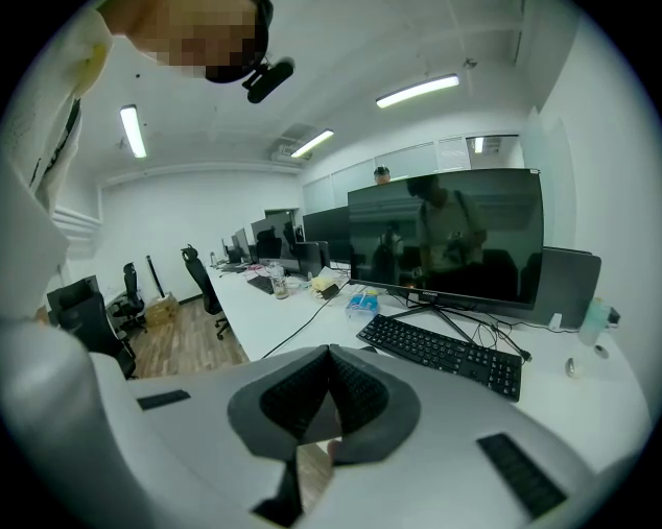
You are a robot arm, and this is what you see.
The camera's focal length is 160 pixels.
Operator: Pixel 323,181 — depth (cm)?
Robot: 372.3 centimeters
Operator: Pixel 293,183 is how far from the monitor at 447,243 (cm)?
Robot: 473.9 centimeters
